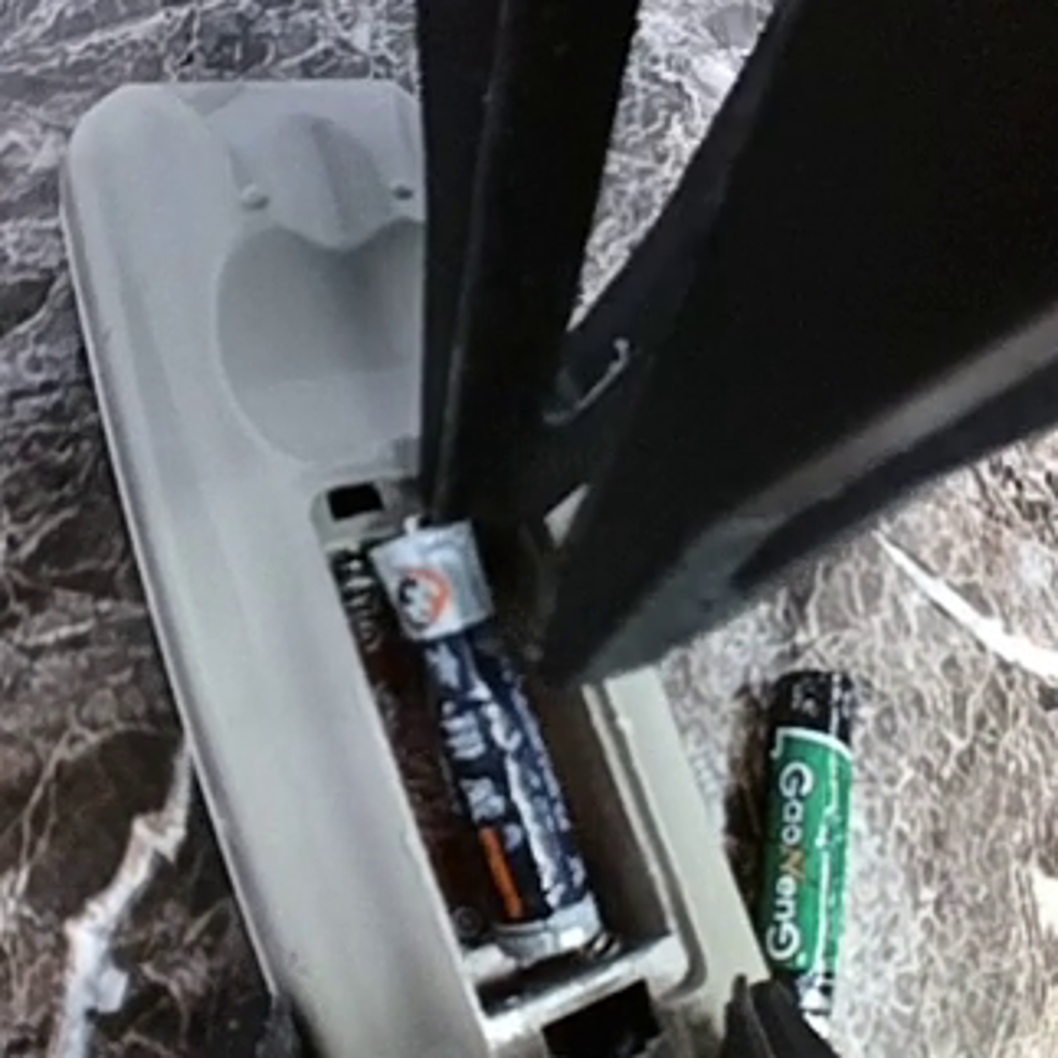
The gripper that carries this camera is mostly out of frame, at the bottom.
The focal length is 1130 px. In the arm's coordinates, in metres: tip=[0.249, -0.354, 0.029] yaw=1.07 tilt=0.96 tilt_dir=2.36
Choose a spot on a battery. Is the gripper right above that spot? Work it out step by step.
Battery: pixel (499, 764)
Where the gripper would land: (516, 1039)
Gap right in the picture ≈ -0.002 m
Gap up in the picture ≈ 0.025 m
Picture right, in the arm's axes = (cos(yaw), sin(yaw)) = (cos(1.07), sin(1.07)) = (0.480, 0.877)
Picture up, in the arm's axes = (-sin(yaw), cos(yaw)) = (-0.877, 0.480)
Move = gap right · picture right + gap up · picture up = -0.002 · (0.480, 0.877) + 0.025 · (-0.877, 0.480) = (-0.023, 0.010) m
Target = tip + move = (0.249, -0.354) + (-0.023, 0.010) = (0.226, -0.344) m
Distance to move = √((-0.023)² + 0.010²) = 0.025 m
Lined up (within 0.02 m)? 0.025 ≥ 0.02, so no
